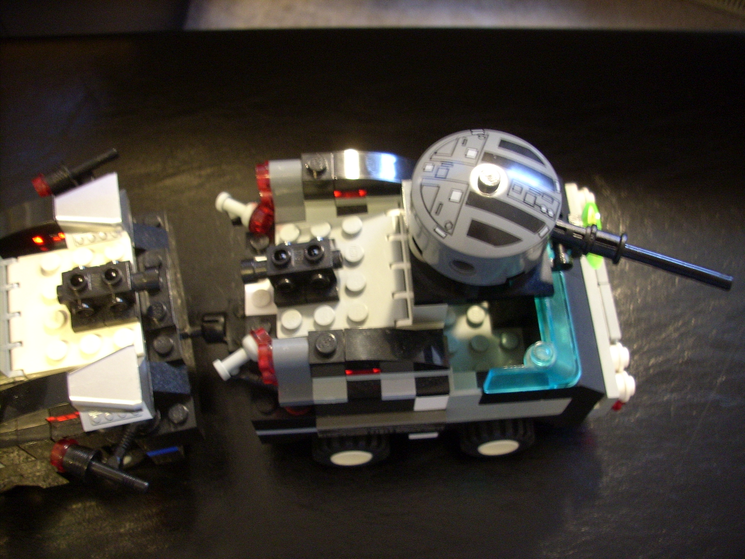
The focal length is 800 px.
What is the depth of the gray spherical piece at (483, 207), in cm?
17.3
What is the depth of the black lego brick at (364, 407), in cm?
19.4
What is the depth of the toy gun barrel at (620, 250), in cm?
17.0
